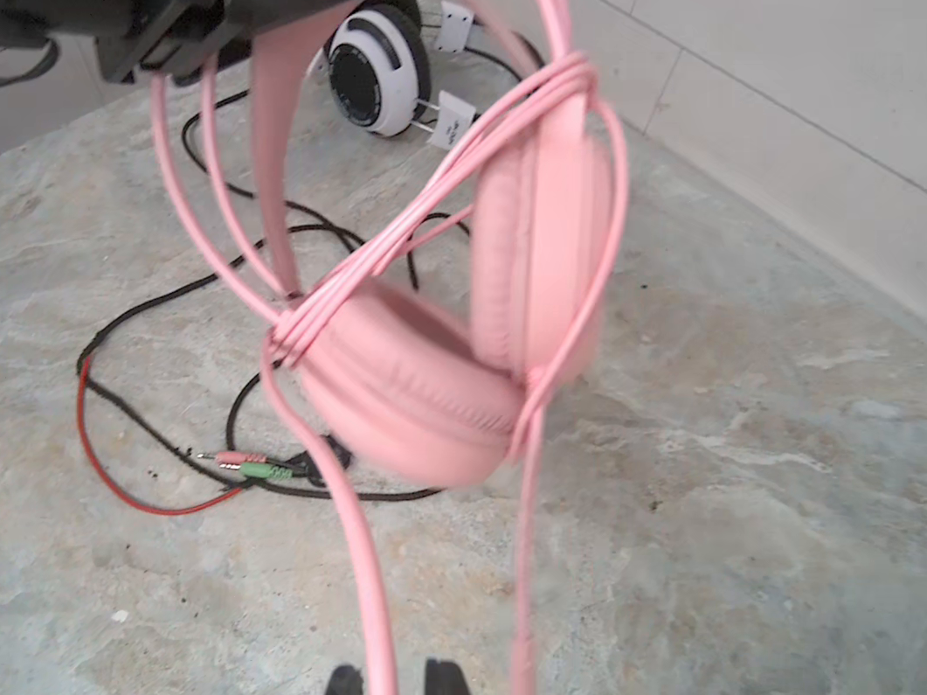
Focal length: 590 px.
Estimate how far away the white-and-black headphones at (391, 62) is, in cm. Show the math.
True size: about 9.3 cm
Edges: (328, 77), (428, 55)
Size in pixels = sqrt((428 - 328)^2 + (77 - 55)^2) = 102 px
Depth = focal length * true size / size in pixels = 590 * 9.3 / 102 = 53.8 cm
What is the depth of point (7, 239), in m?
0.497
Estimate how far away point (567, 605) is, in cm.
36.9
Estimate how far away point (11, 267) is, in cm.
48.4
